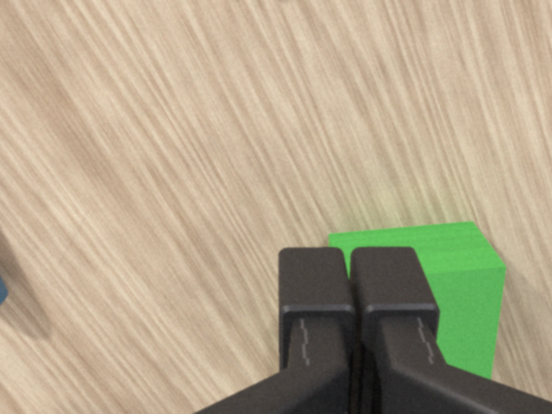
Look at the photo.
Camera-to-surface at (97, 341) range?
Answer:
226 mm
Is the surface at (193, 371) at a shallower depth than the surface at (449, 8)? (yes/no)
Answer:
no
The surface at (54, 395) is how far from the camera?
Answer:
236 mm
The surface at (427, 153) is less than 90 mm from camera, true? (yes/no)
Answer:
no
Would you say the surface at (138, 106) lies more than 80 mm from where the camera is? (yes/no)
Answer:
yes
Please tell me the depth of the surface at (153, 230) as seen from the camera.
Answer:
207 mm
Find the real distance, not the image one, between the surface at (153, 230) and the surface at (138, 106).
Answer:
43 mm
